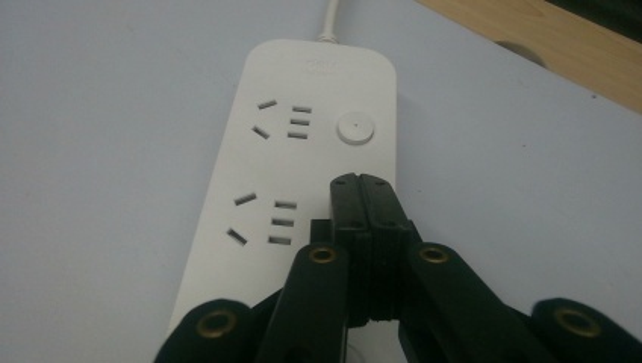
From the image, the width of the round button at (355,129) is estimated at 1.4cm.
The direct distance between the white power strip at (311,132) and the round button at (355,129) works out to 1.7cm.
From the lens, the round button at (355,129) is about 12.9cm away.
The distance from the camera to the white power strip at (311,132) is 12.9cm.
